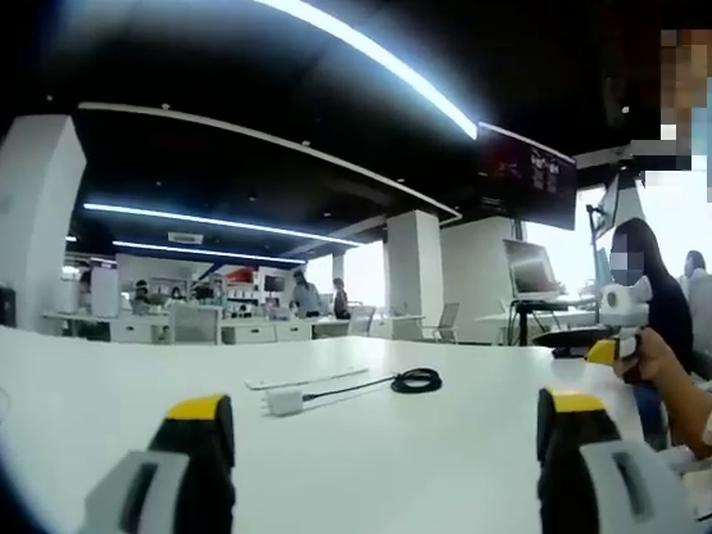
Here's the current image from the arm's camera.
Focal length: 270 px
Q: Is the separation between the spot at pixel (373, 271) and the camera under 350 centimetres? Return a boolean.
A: False
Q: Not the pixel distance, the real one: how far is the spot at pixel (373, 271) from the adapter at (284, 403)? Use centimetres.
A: About 581.9 centimetres
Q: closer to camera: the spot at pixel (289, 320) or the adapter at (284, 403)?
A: The adapter at (284, 403)
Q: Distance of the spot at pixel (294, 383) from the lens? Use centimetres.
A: About 51.1 centimetres
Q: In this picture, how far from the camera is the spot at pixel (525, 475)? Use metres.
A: About 0.148 metres
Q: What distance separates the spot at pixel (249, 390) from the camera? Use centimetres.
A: About 45.1 centimetres
